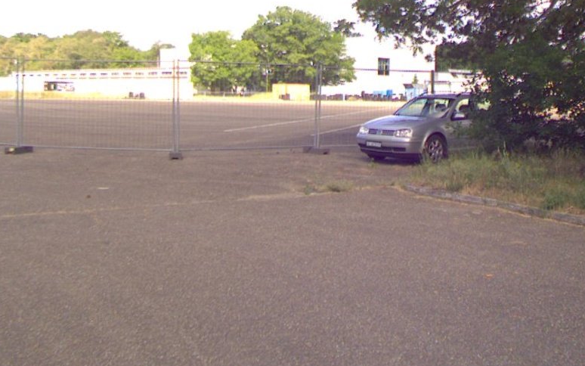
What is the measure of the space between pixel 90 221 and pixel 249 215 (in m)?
1.82

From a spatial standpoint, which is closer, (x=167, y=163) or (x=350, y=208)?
(x=350, y=208)

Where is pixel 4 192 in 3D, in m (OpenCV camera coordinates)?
(-3.93, 0.11, 10.38)

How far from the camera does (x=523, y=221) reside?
29.9ft

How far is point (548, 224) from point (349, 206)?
2.47m

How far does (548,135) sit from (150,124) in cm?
1717

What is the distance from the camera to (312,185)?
12.1 metres

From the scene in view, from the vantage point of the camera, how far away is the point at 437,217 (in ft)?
29.9

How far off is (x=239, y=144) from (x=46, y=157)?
5481 millimetres

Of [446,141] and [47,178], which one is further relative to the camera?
[446,141]

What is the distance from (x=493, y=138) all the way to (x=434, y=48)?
24.6 feet

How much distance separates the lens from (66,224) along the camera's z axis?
8155 millimetres

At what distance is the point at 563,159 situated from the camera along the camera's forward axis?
1185cm

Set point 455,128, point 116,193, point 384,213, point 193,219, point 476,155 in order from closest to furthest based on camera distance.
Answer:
1. point 193,219
2. point 384,213
3. point 116,193
4. point 476,155
5. point 455,128

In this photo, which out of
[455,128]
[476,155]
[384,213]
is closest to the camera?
[384,213]

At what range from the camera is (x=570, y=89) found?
12.8 meters

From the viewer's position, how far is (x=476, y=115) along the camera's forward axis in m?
14.1

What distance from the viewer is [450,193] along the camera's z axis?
10.9 metres

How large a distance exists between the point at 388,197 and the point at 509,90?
129 inches

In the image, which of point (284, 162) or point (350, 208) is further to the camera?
point (284, 162)

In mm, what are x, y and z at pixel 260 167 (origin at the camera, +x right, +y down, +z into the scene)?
(-591, -288, 14031)

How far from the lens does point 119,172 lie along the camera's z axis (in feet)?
42.3

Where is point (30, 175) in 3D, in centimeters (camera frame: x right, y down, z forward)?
(-428, -14, 1241)
